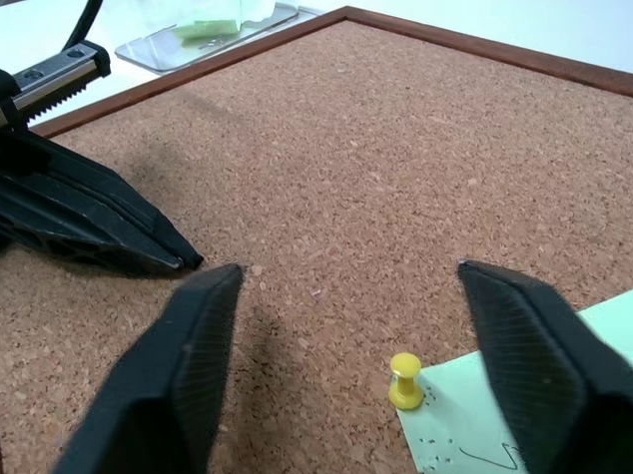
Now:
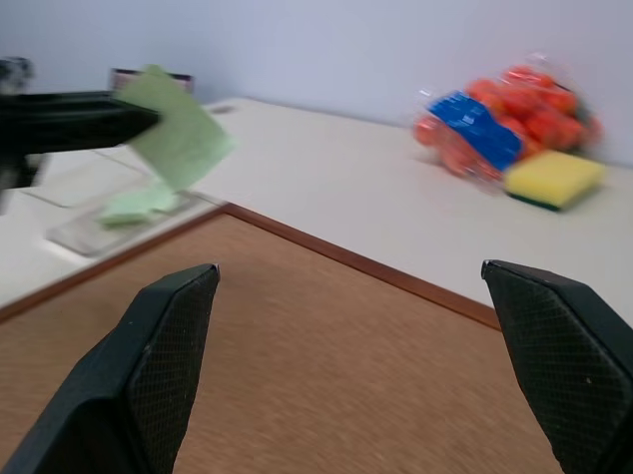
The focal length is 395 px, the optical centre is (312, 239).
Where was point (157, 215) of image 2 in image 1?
[249, 28]
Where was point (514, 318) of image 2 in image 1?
on the gripper
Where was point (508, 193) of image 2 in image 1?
out of view
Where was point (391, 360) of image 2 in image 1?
out of view
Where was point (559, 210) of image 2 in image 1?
out of view
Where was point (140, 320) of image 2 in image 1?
on the gripper
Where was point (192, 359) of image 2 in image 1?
on the gripper
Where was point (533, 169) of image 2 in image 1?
out of view
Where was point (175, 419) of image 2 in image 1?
on the gripper
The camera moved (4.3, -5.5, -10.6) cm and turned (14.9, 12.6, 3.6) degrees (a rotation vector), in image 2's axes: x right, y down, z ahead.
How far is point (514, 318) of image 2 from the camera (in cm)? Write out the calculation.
Match in image 1: it moves with the camera, so can't triangulate
Depth ≈ 8.7 cm
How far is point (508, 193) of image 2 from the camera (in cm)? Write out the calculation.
Match in image 1: out of view, so can't triangulate
Depth ≈ 46.1 cm
